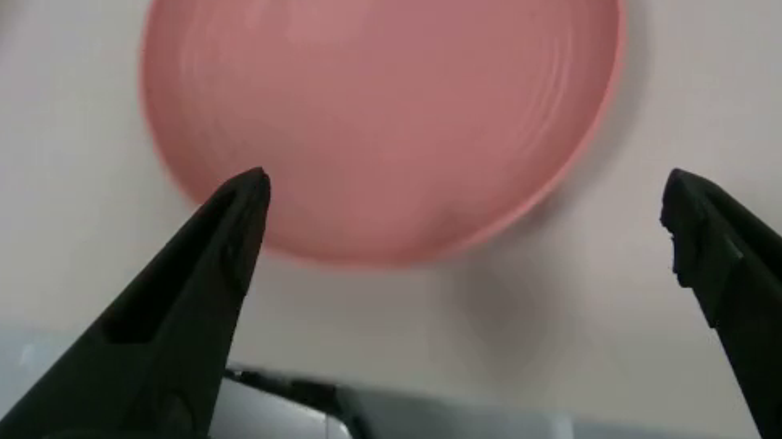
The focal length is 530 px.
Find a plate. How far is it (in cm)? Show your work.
Position in the image: (383, 77)
Opposite edges: (140, 87), (610, 87)
Size in the image = 610 - 140 = 470 px
Physical size ≈ 16.4 cm
Depth = focal length · physical size / size in the image = 530 · 16.4 / 470 = 18.5 cm
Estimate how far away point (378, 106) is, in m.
0.19
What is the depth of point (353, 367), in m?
0.17
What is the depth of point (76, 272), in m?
0.19
